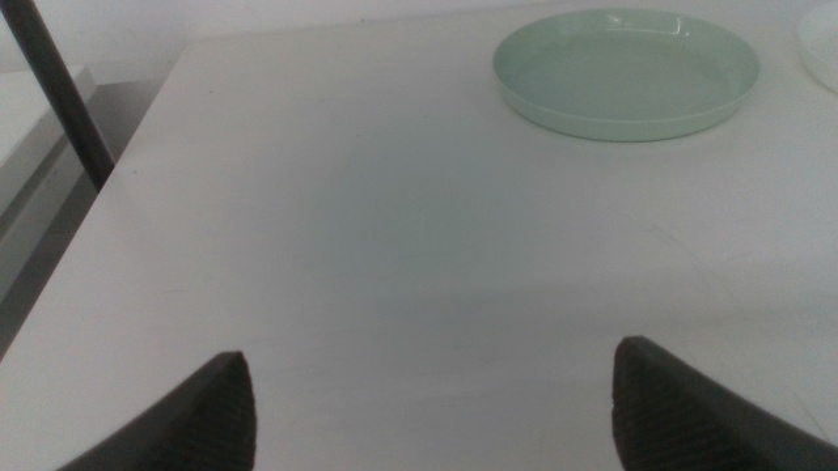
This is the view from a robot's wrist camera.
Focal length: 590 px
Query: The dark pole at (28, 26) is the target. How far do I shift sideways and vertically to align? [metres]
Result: 0.235 to the left, 0.056 up
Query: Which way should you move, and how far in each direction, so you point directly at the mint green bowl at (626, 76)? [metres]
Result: 0.153 to the right, 0.017 up
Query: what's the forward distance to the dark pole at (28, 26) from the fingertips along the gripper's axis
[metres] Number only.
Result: 0.276
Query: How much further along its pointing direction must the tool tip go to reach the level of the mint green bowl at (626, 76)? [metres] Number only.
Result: 0.358
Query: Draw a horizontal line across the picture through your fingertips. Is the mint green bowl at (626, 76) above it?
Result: yes
